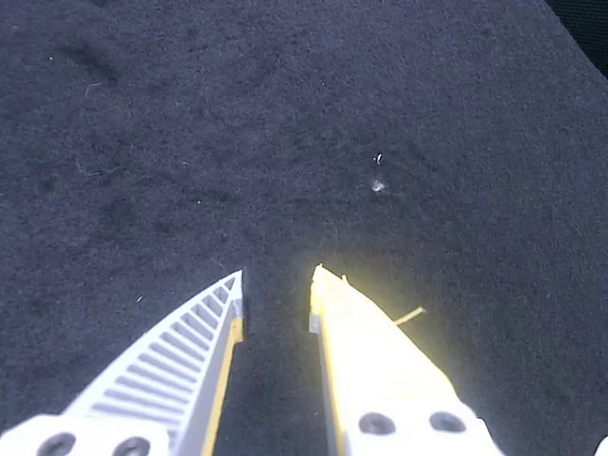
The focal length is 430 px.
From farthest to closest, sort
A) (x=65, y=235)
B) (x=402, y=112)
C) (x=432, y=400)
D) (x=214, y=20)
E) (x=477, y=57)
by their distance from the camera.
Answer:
1. (x=477, y=57)
2. (x=402, y=112)
3. (x=214, y=20)
4. (x=65, y=235)
5. (x=432, y=400)

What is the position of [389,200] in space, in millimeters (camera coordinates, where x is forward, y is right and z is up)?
(235, 47, 15)

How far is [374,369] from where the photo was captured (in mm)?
94

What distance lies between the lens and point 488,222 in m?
0.255

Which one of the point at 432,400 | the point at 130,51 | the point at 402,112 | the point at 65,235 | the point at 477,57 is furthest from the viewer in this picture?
the point at 477,57

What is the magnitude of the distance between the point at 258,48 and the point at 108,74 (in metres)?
0.081

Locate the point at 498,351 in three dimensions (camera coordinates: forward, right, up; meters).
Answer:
(0.225, 0.102, -0.065)

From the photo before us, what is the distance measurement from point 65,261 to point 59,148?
0.162ft

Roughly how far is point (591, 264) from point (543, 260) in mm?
40

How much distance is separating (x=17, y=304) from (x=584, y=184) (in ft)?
1.105

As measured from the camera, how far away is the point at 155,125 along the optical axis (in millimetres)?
200

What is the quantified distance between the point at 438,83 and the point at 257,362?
0.213 metres

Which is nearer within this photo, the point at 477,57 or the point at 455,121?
the point at 455,121

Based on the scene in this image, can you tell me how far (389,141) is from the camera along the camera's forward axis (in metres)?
0.250

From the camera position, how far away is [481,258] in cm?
24.3

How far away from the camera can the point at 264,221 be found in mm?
202

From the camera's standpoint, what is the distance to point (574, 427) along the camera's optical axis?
22.5 centimetres

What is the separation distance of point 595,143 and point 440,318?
0.210 meters

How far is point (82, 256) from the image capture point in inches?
6.64

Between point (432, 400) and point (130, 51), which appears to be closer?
point (432, 400)

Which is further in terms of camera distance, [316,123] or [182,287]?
[316,123]

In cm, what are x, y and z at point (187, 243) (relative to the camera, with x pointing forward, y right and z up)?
(18.5, -5.0, -0.7)

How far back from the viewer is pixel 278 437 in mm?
171
